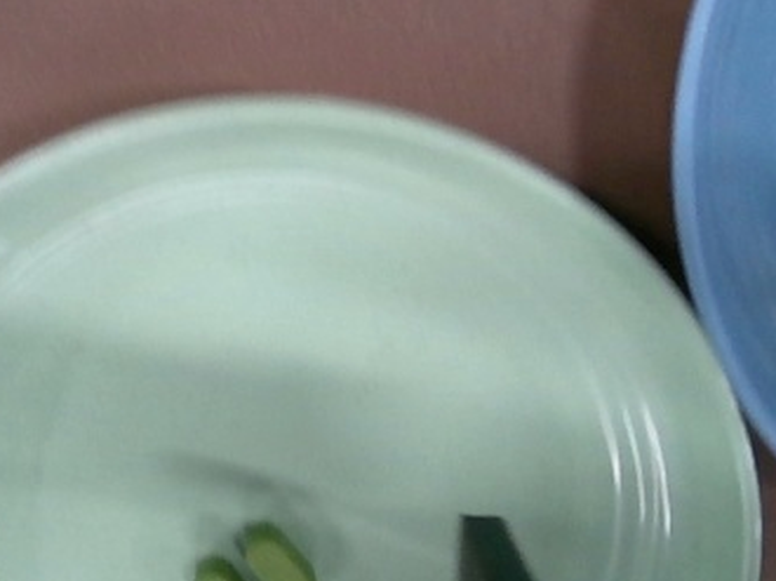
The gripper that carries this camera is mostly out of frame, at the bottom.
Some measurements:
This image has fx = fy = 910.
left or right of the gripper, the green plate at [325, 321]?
right
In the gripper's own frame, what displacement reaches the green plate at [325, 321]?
0.8 inches right; 1.6 inches up; 1.3 inches forward
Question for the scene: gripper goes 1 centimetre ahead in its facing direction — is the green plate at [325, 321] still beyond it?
yes
